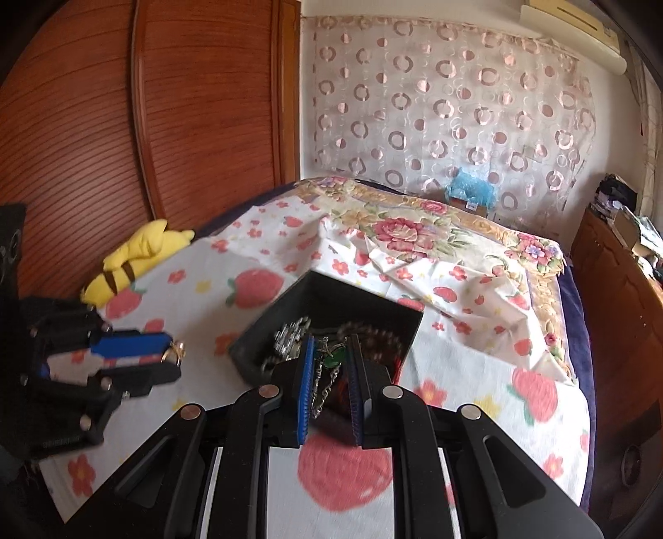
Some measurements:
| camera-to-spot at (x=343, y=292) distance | 26.0cm. |
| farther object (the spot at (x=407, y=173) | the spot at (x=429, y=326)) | The spot at (x=407, y=173). |
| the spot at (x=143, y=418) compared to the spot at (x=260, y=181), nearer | The spot at (x=143, y=418). |
